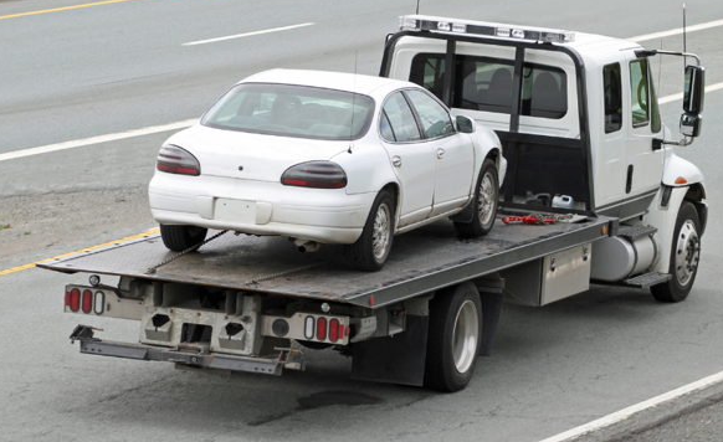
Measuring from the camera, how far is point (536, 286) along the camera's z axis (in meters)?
22.5

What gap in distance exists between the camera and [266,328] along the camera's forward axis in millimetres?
18242

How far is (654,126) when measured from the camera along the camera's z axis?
26307mm

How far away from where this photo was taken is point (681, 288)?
88.9 feet

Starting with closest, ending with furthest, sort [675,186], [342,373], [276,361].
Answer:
[276,361] < [342,373] < [675,186]

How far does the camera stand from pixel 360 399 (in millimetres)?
20068

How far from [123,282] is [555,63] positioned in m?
6.50

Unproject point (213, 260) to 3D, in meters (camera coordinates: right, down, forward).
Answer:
(-1.05, 0.28, 19.41)

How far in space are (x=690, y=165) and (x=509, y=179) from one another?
156 inches

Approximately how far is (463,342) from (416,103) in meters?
1.90

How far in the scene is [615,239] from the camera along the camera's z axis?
993 inches

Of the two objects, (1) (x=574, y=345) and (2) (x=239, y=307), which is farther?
(1) (x=574, y=345)

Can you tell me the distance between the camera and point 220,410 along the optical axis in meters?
19.2

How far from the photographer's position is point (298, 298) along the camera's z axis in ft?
59.9

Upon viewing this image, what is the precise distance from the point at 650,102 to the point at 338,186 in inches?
325

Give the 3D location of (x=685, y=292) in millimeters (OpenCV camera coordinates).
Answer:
(3211, 709, 27249)

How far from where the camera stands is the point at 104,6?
4980 centimetres

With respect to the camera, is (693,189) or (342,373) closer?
(342,373)

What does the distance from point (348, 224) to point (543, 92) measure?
609 cm

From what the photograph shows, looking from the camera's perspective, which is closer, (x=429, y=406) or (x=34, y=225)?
(x=429, y=406)

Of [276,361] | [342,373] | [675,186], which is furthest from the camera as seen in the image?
[675,186]

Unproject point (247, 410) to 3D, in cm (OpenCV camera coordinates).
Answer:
(-80, 133, 1928)

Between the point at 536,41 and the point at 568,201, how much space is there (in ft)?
4.96
